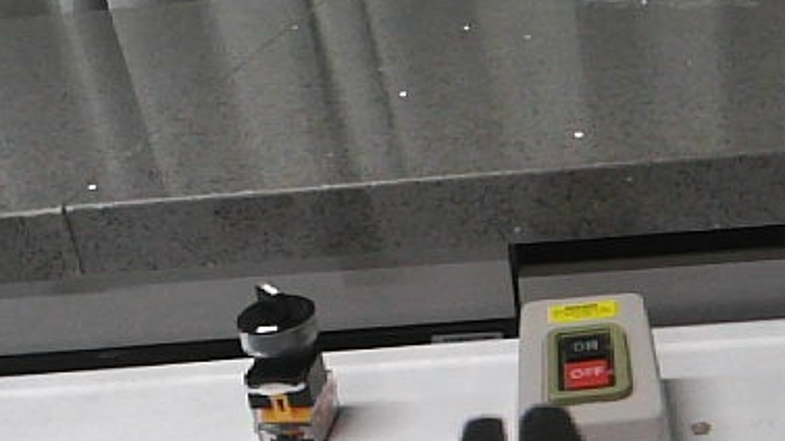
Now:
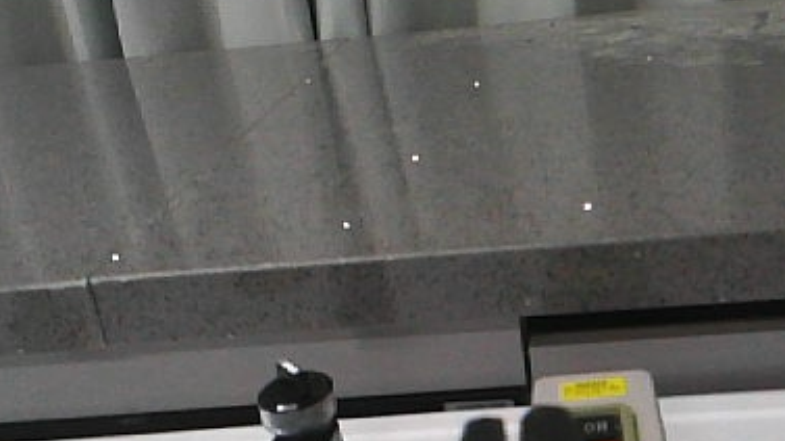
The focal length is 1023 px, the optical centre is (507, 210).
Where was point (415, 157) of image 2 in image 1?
[402, 93]
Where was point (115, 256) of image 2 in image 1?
[92, 186]
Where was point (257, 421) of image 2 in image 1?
[238, 350]
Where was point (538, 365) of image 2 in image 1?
[526, 291]
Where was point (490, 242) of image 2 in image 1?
[477, 168]
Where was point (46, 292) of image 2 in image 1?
[20, 219]
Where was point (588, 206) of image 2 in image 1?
[579, 135]
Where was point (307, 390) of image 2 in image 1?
[287, 312]
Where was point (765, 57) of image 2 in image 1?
out of view
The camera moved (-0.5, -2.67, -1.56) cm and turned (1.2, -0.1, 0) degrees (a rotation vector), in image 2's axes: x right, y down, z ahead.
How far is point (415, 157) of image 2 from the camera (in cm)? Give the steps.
Same point in image 1: (402, 93)
Lens distortion: small
Without the rotation = (402, 93) rotated by (-1.2, 0.1, 0) degrees = (404, 115)
Disparity in y = 115 − 157 = -42 px
Pixels from centre = 115 − 210 = -95 px
Depth = (focal length × move down − pixels from centre × move ahead) / disparity = (1023 × (-2.67) − (-95) × (-1.56)) / (-42) = (-2731.41 − 148.2) / (-42) = -2879.61 / (-42) = 68.6 cm
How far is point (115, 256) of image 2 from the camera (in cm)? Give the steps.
Same point in image 1: (92, 186)
Lens distortion: small
Without the rotation = (92, 186) rotated by (-1.2, 0.1, 0) degrees = (94, 207)
Disparity in y = 207 − 256 = -49 px
Pixels from centre = 207 − 210 = -3 px
Depth = (focal length × move down − pixels from centre × move ahead) / disparity = (1023 × (-2.67) − (-3) × (-1.56)) / (-49) = (-2731.41 − 4.68) / (-49) = -2736.09 / (-49) = 55.8 cm
